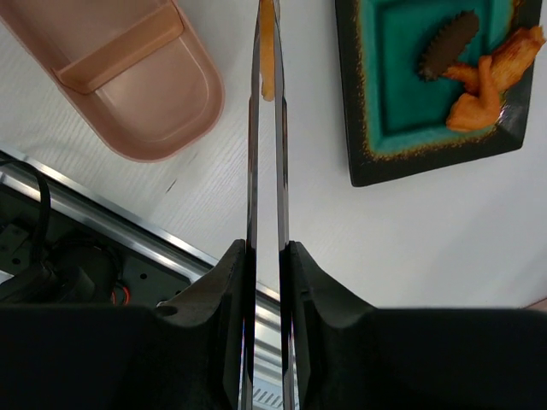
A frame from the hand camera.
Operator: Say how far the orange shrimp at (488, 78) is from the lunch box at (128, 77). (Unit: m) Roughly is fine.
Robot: 0.33 m
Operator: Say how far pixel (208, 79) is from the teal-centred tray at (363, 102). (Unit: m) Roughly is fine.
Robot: 0.14 m
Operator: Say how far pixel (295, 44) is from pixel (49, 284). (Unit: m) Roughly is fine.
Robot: 0.26 m
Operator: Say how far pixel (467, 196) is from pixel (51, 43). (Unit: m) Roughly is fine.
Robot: 0.44 m
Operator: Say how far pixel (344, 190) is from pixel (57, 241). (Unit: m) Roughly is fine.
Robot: 0.28 m
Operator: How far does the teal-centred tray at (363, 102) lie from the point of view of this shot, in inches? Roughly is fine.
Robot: 12 in
